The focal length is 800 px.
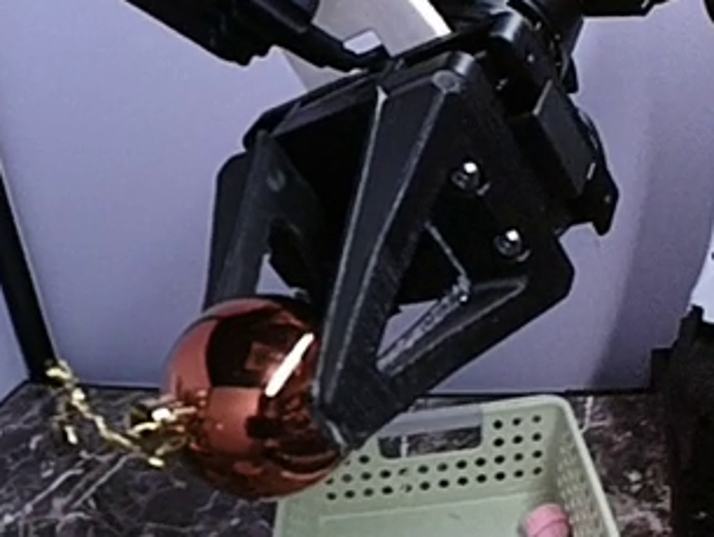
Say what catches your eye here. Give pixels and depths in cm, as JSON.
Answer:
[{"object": "bauble", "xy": [255, 400], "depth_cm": 15.9}, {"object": "small pink ornament", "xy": [544, 531], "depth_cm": 54.8}]

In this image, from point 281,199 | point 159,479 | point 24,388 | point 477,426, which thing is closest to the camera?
point 281,199

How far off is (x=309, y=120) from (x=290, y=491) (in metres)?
0.099

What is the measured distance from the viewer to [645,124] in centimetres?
69.2

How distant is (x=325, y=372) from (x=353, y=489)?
472 millimetres

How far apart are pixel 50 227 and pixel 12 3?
10.64 inches

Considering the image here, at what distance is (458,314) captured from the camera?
0.623 ft

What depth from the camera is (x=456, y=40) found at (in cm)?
19.7

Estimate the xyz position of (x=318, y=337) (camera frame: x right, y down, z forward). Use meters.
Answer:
(-0.008, 0.014, 0.168)

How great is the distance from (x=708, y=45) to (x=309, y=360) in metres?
0.620

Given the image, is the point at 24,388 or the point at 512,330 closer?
the point at 512,330

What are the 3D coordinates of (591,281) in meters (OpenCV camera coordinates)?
(0.230, 0.013, 0.764)

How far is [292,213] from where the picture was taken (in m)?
0.223

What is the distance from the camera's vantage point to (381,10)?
0.672 feet

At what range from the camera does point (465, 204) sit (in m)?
0.188

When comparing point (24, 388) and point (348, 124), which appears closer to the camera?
point (348, 124)

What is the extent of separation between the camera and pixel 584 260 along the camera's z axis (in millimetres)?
759

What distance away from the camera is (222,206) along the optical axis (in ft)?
0.720
